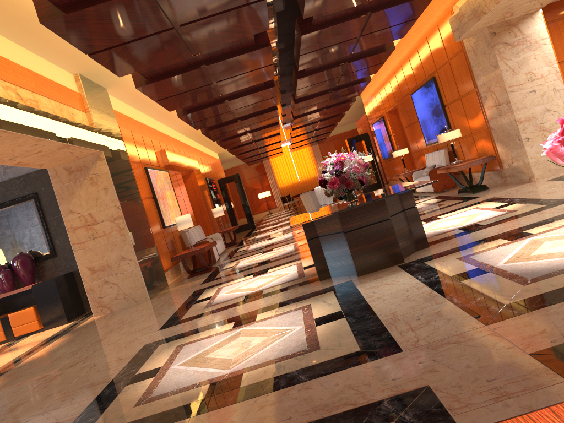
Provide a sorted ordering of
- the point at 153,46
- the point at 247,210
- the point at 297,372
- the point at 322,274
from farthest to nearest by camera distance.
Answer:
1. the point at 247,210
2. the point at 153,46
3. the point at 322,274
4. the point at 297,372

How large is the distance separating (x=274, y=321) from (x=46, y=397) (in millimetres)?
2103

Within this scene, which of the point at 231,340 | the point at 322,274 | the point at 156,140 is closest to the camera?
the point at 231,340

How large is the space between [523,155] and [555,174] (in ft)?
1.95

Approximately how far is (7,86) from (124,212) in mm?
3118

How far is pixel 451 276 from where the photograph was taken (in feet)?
13.5

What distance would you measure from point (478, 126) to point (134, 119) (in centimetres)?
772

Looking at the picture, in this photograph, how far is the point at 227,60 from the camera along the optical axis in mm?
7455

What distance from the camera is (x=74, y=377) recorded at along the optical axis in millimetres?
4740

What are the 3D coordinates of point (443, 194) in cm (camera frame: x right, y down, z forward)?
(358, 5, 1081)

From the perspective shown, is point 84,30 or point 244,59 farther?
point 244,59

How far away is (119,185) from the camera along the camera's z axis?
347 inches

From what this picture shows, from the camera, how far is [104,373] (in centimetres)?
452

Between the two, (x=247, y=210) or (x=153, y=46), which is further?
(x=247, y=210)

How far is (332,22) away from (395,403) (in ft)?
20.5

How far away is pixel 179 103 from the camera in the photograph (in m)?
9.14

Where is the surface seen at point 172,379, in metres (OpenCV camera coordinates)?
(-0.83, 1.42, 3.70)

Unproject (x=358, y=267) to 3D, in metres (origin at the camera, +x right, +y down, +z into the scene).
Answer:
(0.81, 0.81, 5.20)

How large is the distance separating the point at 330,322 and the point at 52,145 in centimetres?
509

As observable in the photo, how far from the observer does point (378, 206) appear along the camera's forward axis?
204 inches

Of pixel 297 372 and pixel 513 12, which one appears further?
pixel 513 12

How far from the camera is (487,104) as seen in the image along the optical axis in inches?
357

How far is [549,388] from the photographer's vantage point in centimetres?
201
